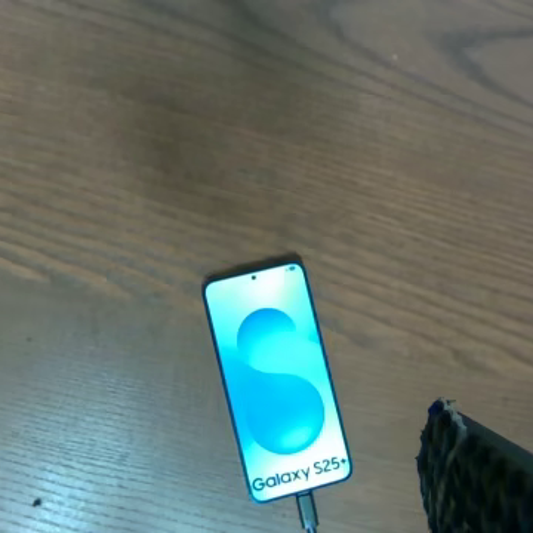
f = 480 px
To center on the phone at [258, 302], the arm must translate right.
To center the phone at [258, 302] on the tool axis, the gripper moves 3.7 cm to the right and 9.8 cm down.
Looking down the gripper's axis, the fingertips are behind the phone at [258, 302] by 22.0 cm.
